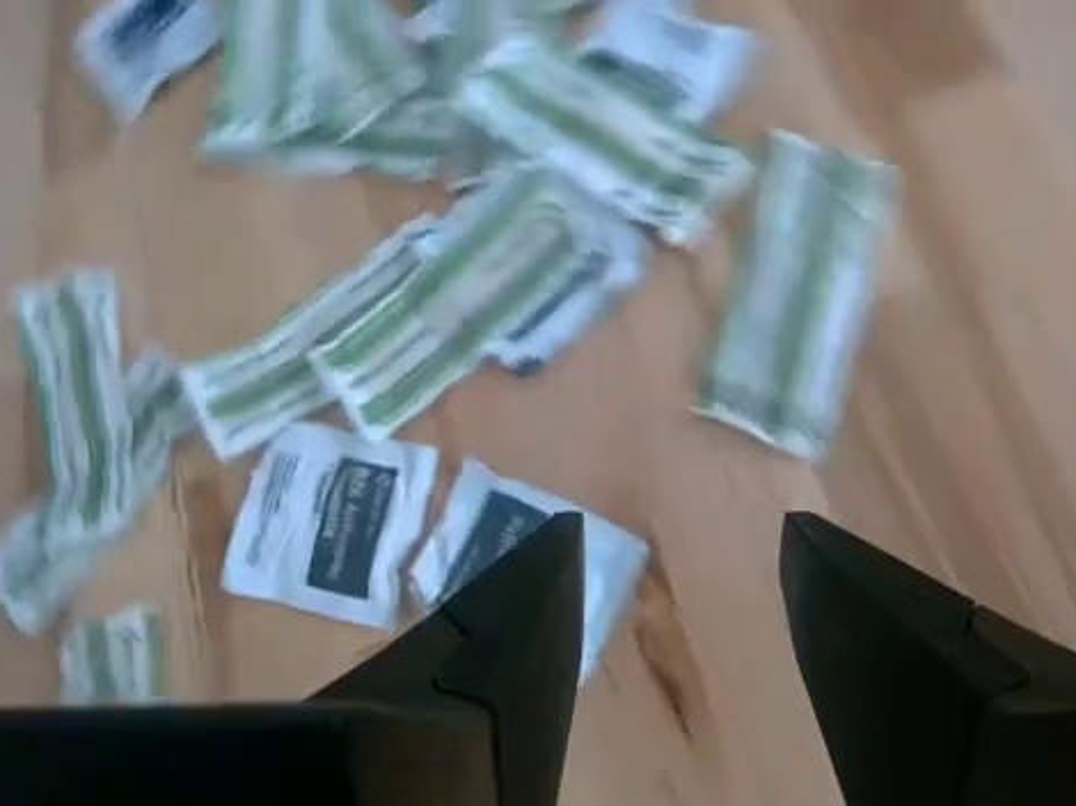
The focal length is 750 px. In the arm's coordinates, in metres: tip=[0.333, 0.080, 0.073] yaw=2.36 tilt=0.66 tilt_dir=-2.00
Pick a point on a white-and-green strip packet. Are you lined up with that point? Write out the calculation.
White-and-green strip packet: pixel (509, 243)
Where the gripper would land if lowered straight down: (750, 567)
Gap right in the picture ≈ -0.064 m
Gap up in the picture ≈ 0.091 m
Picture right, in the arm's axes = (cos(yaw), sin(yaw)) = (cos(2.36), sin(2.36)) = (-0.710, 0.704)
Picture up, in the arm's axes = (-sin(yaw), cos(yaw)) = (-0.704, -0.710)
Move = gap right * picture right + gap up * picture up = -0.064 * (-0.710, 0.704) + 0.091 * (-0.704, -0.710) = (-0.019, -0.110) m
Goal = tip + move = (0.333, 0.080) + (-0.019, -0.110) = (0.314, -0.030) m
Length of the move = sqrt((-0.019)^2 + (-0.110)^2) = 0.112 m
Lined up (within 0.02 m)? 0.112 >= 0.02, so no
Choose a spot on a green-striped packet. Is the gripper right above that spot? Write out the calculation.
Green-striped packet: pixel (774, 381)
Where the gripper would land if lowered straight down: (750, 567)
Gap right in the picture ≈ 0.009 m
Gap up in the picture ≈ 0.047 m
Picture right, in the arm's axes = (cos(yaw), sin(yaw)) = (cos(2.36), sin(2.36)) = (-0.710, 0.704)
Picture up, in the arm's axes = (-sin(yaw), cos(yaw)) = (-0.704, -0.710)
Move = gap right * picture right + gap up * picture up = 0.009 * (-0.710, 0.704) + 0.047 * (-0.704, -0.710) = (-0.039, -0.027) m
Goal = tip + move = (0.333, 0.080) + (-0.039, -0.027) = (0.294, 0.053) m
Length of the move = sqrt((-0.039)^2 + (-0.027)^2) = 0.047 m
Lined up (within 0.02 m)? 0.047 >= 0.02, so no
